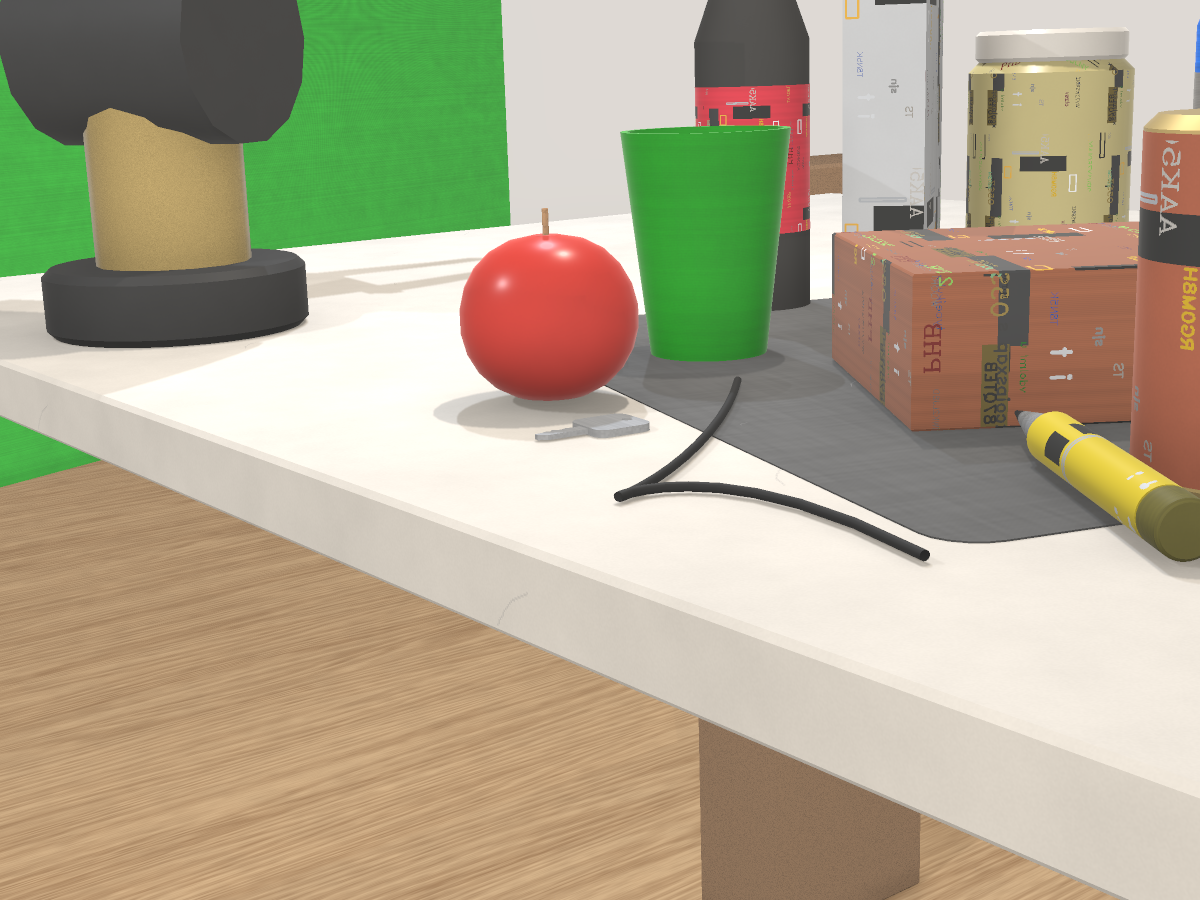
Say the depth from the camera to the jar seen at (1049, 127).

799 millimetres

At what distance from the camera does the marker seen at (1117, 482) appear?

455 millimetres

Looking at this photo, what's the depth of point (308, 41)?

5338 millimetres

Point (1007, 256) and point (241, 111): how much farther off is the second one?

215 millimetres

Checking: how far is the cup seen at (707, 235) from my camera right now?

713 millimetres

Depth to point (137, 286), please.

810 millimetres

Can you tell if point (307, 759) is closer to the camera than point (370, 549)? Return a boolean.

False

